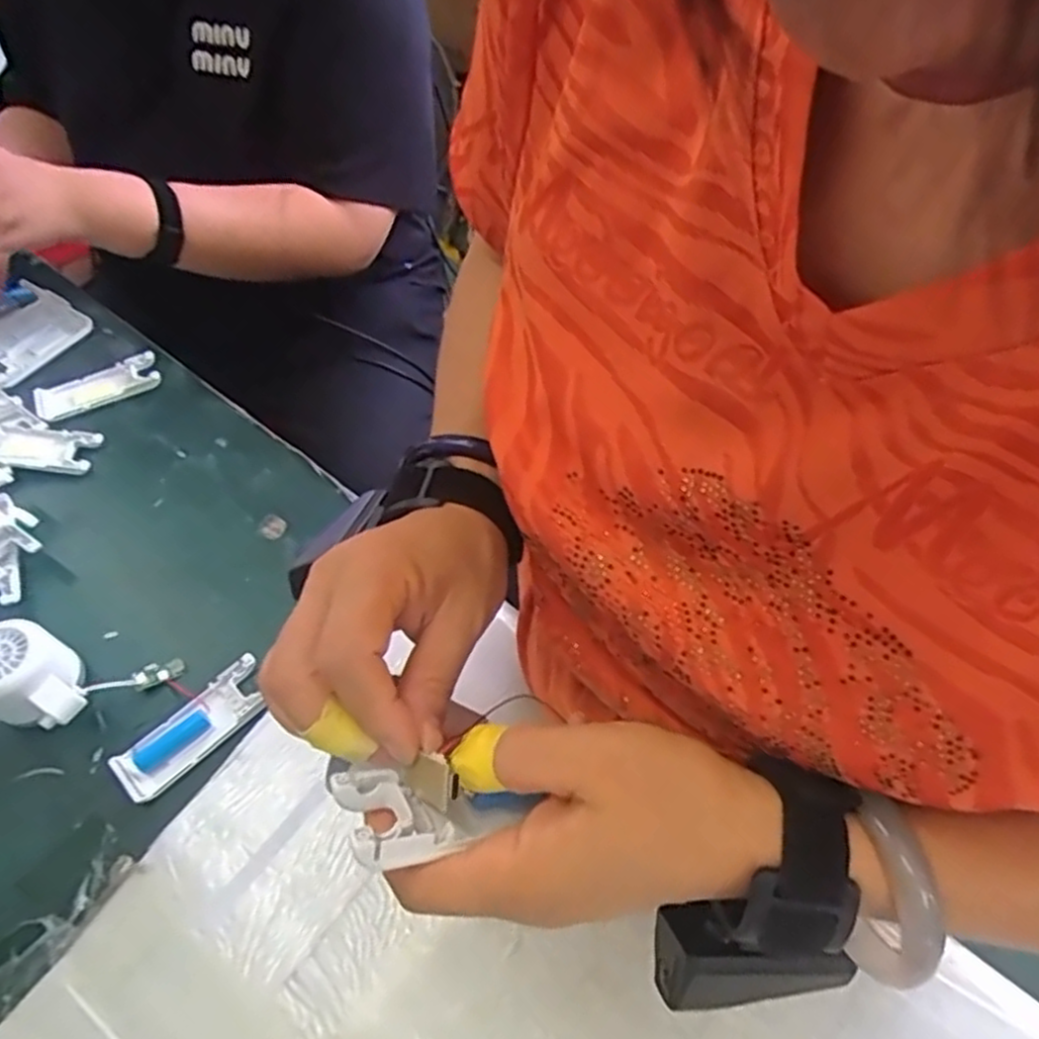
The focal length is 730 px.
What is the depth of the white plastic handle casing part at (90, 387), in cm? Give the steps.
Edges: (36, 413), (159, 371)
True size ≈ 12.1 cm
Apparent size = √((159 - 36)² + (413 - 371)²) = 130 px
Distance from the camera = focal length · true size / apparent size = 730 · 12.1 / 130 = 67.9 cm
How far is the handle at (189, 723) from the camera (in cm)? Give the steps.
Edges: (114, 774), (256, 664)
True size ≈ 12.2 cm
Apparent size = √((256 - 114)² + (774 - 664)²) = 180 px
Distance from the camera = focal length · true size / apparent size = 730 · 12.2 / 180 = 49.5 cm
